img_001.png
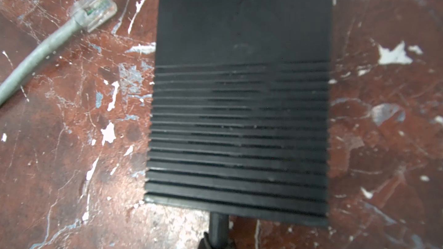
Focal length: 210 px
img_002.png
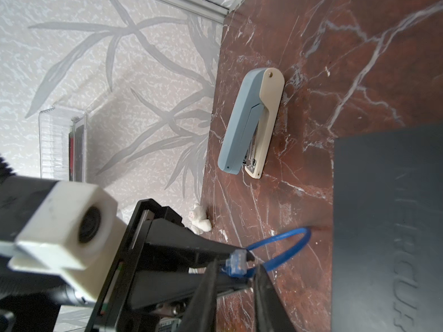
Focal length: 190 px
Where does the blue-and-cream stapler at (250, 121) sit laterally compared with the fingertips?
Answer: Right: 2.8 cm.
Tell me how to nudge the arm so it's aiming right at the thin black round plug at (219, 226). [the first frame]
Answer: Right: 0.3 cm, then up: 1.6 cm.
